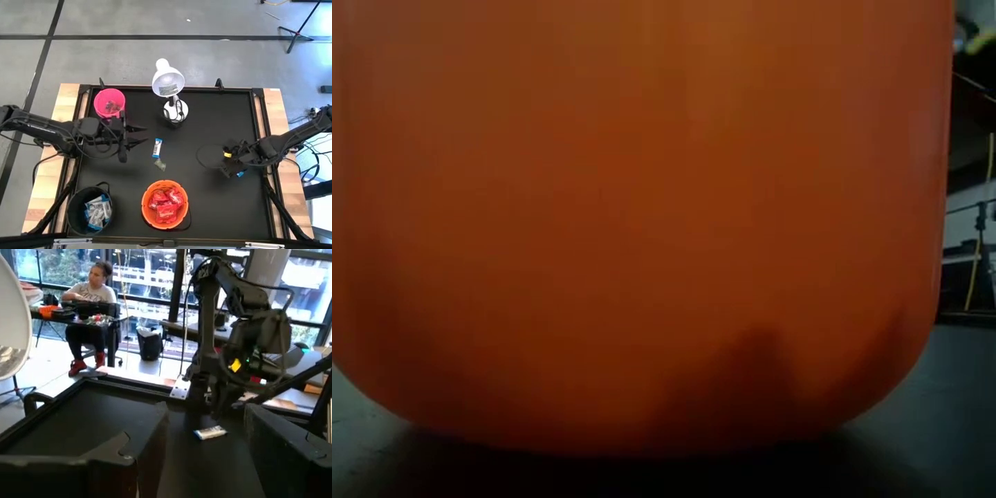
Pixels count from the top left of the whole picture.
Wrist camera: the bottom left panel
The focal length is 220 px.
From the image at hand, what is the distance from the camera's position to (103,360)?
2.622 meters

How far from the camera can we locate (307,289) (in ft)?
9.371

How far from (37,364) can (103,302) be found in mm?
1240

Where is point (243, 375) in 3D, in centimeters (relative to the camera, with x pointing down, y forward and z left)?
(0.3, 43.3, -15.2)

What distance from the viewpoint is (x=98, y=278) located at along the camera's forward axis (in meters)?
2.333

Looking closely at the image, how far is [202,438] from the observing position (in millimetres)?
539

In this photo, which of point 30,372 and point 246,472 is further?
point 30,372

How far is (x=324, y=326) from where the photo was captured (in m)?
2.917

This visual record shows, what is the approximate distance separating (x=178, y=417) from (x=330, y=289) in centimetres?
326.9

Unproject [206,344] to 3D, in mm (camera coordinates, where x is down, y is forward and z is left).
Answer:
(-84, 636, -118)

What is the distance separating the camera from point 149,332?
3139 millimetres

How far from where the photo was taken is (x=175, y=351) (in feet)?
10.649

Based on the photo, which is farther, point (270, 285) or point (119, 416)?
point (270, 285)

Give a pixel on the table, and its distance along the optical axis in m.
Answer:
[59,317], 1.921 m

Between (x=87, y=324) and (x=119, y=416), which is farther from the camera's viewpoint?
(x=87, y=324)

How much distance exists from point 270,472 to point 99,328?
1961mm

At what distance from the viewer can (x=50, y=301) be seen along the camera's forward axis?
219.7cm

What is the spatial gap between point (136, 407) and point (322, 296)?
3.275 metres
